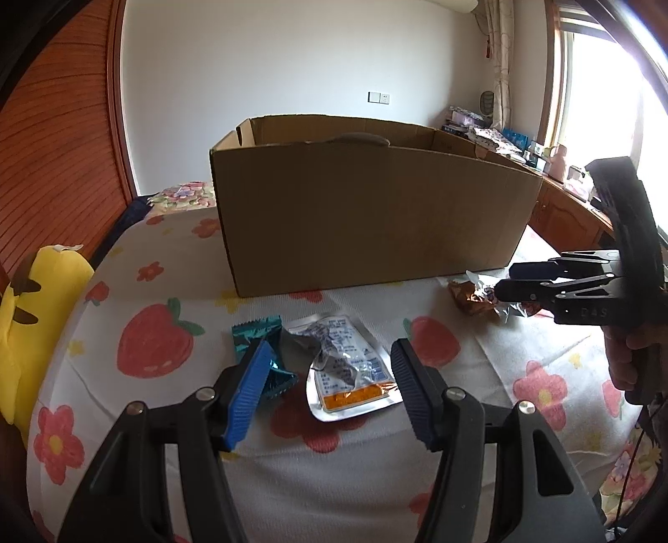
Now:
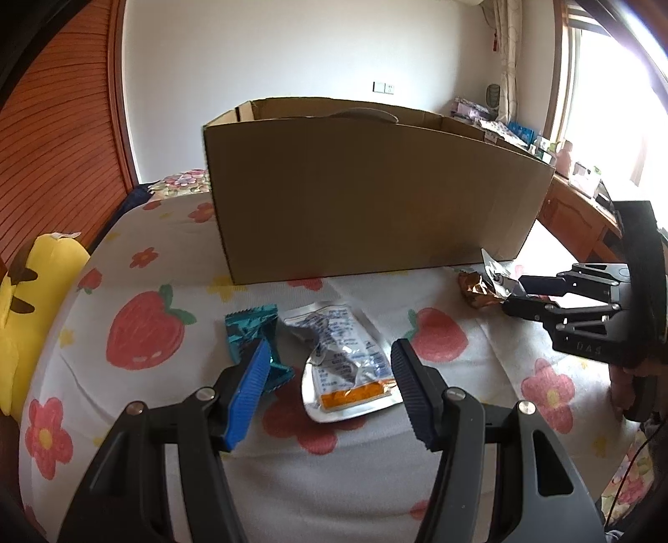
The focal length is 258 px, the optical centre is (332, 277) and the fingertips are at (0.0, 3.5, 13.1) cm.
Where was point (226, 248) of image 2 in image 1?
[231, 263]
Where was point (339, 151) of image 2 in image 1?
[336, 175]
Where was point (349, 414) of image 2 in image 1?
[350, 414]
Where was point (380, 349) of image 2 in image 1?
[377, 355]
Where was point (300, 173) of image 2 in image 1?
[301, 196]
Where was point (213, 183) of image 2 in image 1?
[220, 205]
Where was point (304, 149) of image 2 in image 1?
[304, 174]
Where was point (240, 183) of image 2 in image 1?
[245, 205]
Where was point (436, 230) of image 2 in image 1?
[428, 244]
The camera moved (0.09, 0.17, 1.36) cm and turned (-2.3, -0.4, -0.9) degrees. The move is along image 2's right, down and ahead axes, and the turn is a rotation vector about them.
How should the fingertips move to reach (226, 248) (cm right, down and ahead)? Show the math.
Same point in image 1: (231, 263)
Lens distortion: small
Without the rotation = (231, 263) rotated by (2.3, 0.4, 0.9) degrees = (233, 251)
Shift in x = 233 − 226 = 7 px, too small to triangulate
Estimated depth ≈ 16.7 cm
Right of the camera ≈ -7.4 cm
Down from the camera ≈ -2.0 cm
Offset = (right, down, depth) − fingertips = (-7.4, -2.0, 16.7) − (0.0, 3.5, 13.1) = (-7.4, -5.5, 3.6) cm
Between the fingers? no
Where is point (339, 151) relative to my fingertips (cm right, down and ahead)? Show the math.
Same point in image 1: (336, 175)
Lens distortion: too large to triangulate
Estimated depth ≈ 13.3 cm
Right of the camera ≈ 0.4 cm
Down from the camera ≈ -7.1 cm
Offset = (right, down, depth) − fingertips = (0.4, -7.1, 13.3) − (0.0, 3.5, 13.1) = (0.4, -10.6, 0.2) cm
Between the fingers? no
